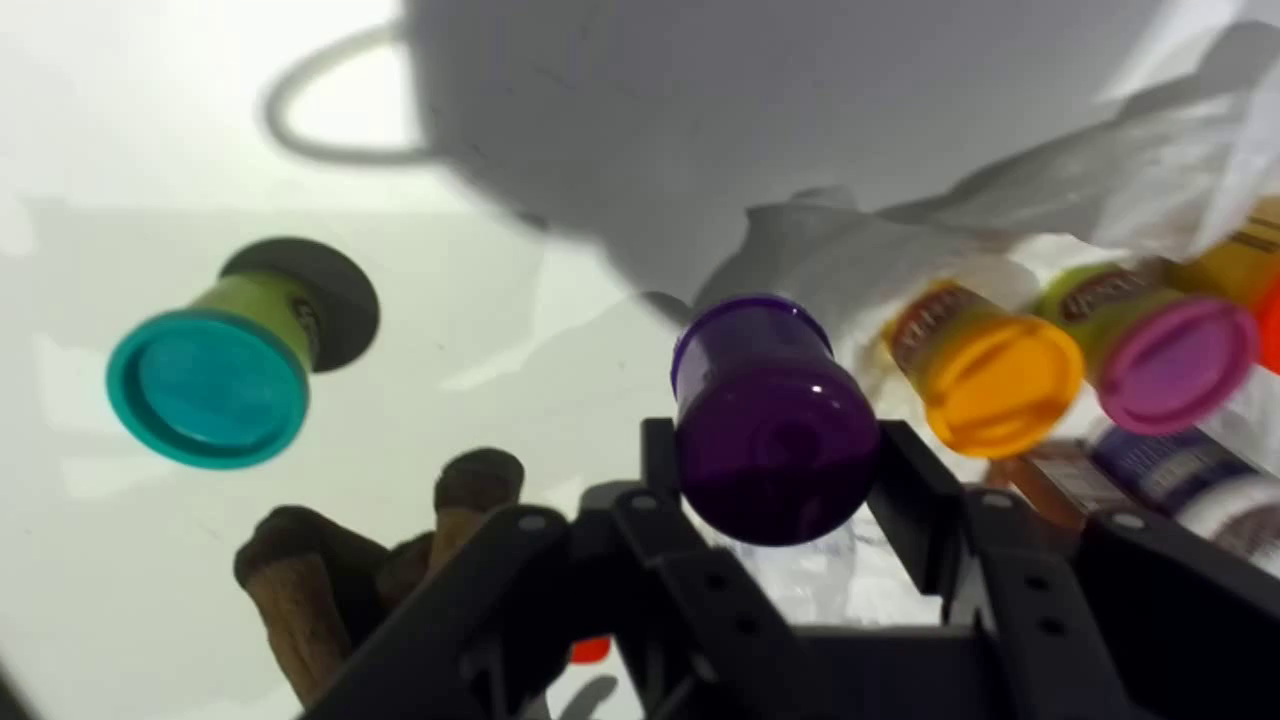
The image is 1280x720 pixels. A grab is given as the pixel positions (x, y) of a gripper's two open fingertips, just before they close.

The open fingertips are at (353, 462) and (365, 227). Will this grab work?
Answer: No

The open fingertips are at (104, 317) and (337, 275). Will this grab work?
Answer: Yes

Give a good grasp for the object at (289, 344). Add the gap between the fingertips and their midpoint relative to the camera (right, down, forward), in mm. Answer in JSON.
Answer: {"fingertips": [[124, 278], [351, 404]], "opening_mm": 73, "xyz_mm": [-125, -6, 230]}

